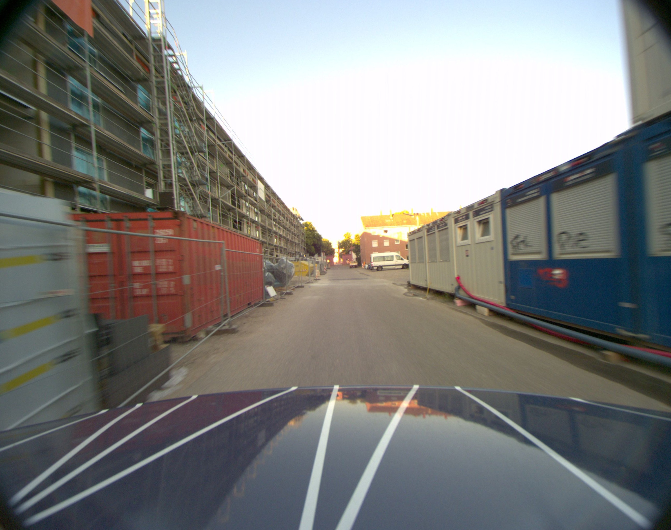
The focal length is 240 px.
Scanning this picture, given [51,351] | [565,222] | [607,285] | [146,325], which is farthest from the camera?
[146,325]

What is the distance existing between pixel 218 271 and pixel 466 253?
684cm

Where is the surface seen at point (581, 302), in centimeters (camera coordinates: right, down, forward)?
(398, 57, 384)

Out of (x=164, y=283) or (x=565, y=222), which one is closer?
(x=565, y=222)

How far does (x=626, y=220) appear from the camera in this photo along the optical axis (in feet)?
10.4

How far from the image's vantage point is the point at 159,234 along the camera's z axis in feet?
15.0

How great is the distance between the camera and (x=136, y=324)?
4.53m

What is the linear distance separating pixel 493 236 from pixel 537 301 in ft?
6.08

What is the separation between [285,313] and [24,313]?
657 cm

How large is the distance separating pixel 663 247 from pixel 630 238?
0.33 meters

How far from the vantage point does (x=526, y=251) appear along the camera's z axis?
4.92 m

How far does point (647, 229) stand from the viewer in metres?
2.96

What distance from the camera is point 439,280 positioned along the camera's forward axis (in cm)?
912

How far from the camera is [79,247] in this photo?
6.92 ft

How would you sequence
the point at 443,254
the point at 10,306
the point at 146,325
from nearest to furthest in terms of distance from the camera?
1. the point at 10,306
2. the point at 146,325
3. the point at 443,254

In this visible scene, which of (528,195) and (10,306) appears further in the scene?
(528,195)

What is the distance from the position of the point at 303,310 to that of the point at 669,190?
8082 millimetres

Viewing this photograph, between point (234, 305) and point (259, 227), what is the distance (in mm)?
24812

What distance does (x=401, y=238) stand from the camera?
183 ft

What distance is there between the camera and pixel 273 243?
107 feet

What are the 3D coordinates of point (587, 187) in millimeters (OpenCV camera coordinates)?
(3866, -1232, 3632)

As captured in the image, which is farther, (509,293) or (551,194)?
(509,293)

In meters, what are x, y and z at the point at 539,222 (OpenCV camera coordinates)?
(3.92, -0.88, 4.55)
